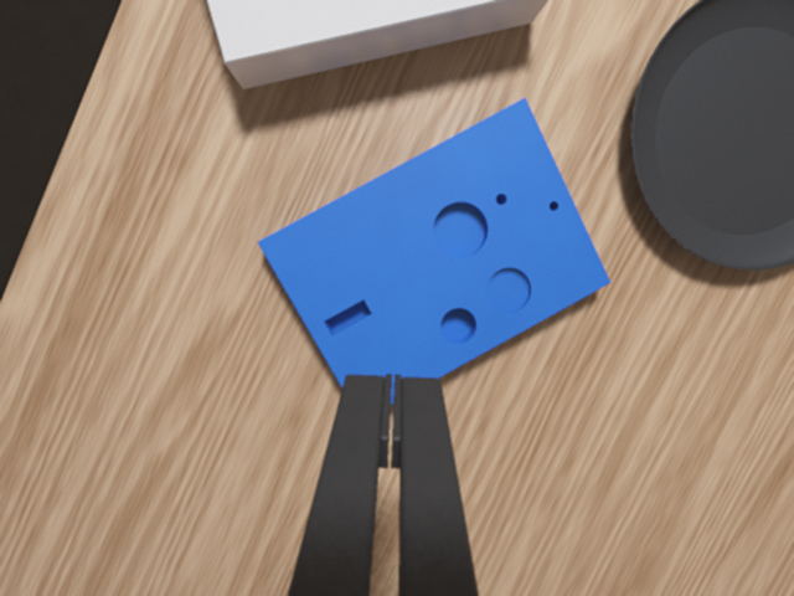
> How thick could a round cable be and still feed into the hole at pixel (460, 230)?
31 mm.
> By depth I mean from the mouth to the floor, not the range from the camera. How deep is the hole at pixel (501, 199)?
8 mm.
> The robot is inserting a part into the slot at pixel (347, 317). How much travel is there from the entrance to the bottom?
10 mm.
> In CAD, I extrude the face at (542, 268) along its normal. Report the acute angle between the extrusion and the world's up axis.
0°.
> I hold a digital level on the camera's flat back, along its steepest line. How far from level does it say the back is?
7°.
